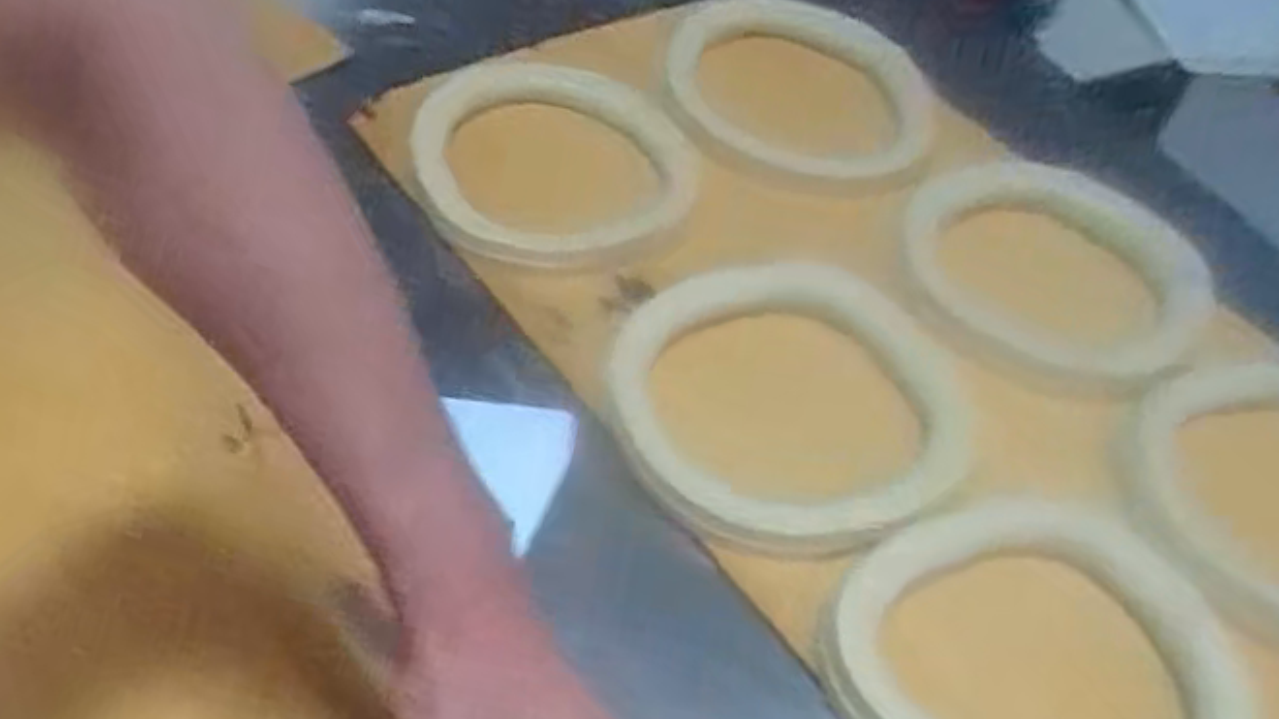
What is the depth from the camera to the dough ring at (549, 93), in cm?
88.6
